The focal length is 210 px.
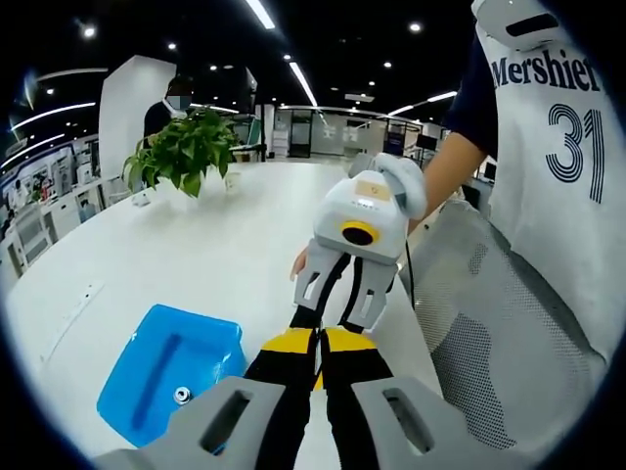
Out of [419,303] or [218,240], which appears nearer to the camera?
[419,303]

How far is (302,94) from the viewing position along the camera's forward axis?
457.6cm

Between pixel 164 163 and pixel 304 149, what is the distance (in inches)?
207.99

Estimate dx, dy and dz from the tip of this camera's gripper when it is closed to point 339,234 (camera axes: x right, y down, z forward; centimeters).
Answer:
(1.6, -6.0, 4.1)

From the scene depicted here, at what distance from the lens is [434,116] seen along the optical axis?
173.24 inches

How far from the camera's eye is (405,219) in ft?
0.492

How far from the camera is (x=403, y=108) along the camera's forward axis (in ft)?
14.411

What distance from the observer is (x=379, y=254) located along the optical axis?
159 mm

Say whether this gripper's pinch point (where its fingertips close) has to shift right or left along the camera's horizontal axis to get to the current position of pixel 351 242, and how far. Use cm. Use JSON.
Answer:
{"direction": "right", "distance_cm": 2.5}

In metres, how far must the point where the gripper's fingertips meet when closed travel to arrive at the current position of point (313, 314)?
0.057

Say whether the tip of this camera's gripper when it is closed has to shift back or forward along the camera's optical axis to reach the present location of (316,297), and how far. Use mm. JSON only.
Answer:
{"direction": "forward", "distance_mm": 61}

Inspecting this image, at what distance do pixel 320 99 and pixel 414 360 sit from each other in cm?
590.7

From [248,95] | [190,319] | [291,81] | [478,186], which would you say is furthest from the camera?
[291,81]

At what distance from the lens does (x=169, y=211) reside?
1.939 feet

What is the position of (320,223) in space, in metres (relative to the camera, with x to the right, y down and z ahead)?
(0.005, -0.010, 0.159)

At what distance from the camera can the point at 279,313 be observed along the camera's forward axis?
26.9cm

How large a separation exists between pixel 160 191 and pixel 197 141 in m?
0.600

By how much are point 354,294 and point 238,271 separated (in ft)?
0.788

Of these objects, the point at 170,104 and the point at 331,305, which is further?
the point at 170,104

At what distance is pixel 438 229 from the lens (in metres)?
0.315

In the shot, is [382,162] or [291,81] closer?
[382,162]

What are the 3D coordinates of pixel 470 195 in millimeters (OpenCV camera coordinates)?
(2653, -701, 2685)

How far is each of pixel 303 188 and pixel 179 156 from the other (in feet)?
1.807

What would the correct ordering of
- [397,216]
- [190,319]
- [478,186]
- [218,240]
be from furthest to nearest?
[478,186]
[218,240]
[190,319]
[397,216]

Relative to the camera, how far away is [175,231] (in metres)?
0.460

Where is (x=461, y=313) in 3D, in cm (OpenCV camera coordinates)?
(22.1, 11.6, 23.5)

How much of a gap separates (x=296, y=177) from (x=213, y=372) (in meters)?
1.046
